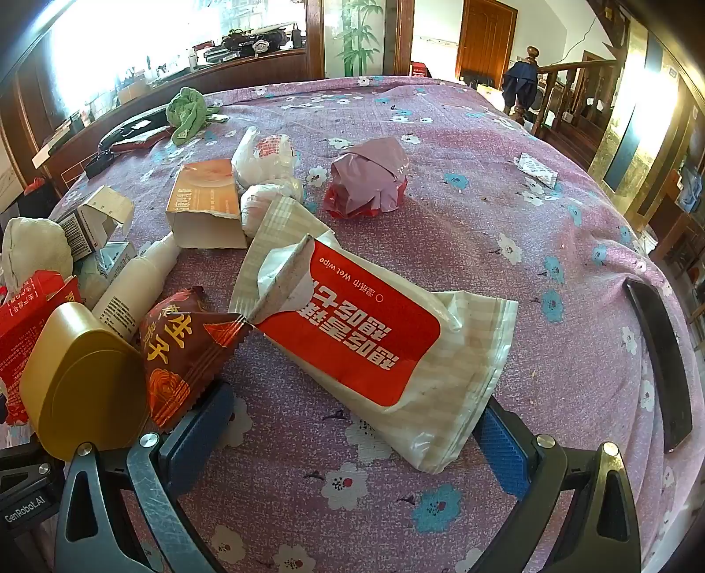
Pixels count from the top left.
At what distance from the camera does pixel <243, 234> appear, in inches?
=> 6.0 in
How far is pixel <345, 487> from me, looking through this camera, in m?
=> 0.092 m
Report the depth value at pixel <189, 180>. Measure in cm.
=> 16.1 cm
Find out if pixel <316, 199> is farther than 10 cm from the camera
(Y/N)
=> Y
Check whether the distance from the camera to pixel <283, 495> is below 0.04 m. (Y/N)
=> N
